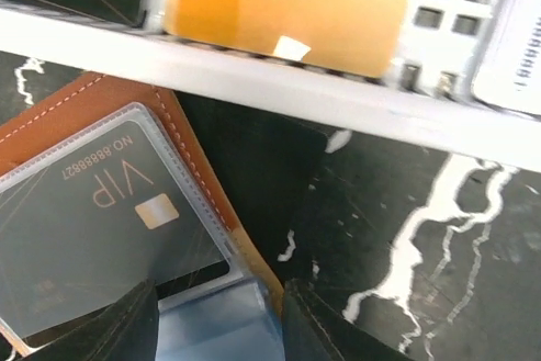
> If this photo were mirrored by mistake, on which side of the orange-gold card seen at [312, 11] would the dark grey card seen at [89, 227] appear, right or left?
right
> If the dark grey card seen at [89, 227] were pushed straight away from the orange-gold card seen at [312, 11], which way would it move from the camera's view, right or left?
left
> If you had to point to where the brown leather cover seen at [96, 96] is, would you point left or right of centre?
left
